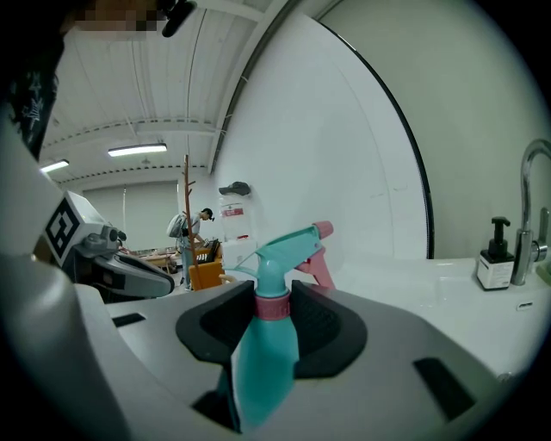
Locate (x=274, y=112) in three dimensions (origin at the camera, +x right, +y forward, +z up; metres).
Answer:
(-0.015, 0.736, 0.708)

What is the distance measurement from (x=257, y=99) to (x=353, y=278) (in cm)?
145.1

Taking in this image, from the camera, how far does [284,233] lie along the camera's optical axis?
2.469ft

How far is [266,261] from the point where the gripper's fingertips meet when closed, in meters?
0.019

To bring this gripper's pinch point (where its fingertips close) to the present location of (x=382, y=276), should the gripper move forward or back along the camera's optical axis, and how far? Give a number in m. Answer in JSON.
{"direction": "forward", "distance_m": 0.208}

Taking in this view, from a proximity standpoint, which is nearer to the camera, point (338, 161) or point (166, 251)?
point (338, 161)

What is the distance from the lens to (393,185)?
0.287 metres

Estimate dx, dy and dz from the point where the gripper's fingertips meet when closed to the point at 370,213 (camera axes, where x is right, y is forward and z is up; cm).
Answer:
(30.1, 24.8, 6.7)

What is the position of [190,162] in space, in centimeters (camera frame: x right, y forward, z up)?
(-227.4, 293.5, 146.4)

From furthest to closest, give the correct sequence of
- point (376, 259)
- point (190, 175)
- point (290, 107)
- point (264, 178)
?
1. point (190, 175)
2. point (264, 178)
3. point (290, 107)
4. point (376, 259)

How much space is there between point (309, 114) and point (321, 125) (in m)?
0.110

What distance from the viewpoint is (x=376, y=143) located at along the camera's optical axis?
0.306 meters

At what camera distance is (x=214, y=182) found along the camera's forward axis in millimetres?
3168

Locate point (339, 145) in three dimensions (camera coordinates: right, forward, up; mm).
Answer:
(232, 415, 266)

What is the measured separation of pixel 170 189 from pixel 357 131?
4.172m

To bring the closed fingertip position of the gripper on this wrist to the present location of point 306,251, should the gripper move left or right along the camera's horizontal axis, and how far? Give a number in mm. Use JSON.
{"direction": "right", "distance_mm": 32}

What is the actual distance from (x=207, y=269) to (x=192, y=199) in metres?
2.486

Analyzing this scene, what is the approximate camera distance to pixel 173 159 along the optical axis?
8.563 feet

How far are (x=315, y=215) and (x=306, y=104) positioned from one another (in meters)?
0.548

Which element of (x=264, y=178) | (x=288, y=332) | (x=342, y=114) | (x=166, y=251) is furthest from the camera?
(x=166, y=251)

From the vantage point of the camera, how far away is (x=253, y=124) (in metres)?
1.012

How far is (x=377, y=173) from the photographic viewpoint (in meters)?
0.322

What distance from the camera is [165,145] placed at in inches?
65.88

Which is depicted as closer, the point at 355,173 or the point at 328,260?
the point at 355,173

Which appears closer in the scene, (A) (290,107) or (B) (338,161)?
(B) (338,161)

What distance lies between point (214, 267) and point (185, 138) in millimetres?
2504

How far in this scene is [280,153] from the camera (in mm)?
724
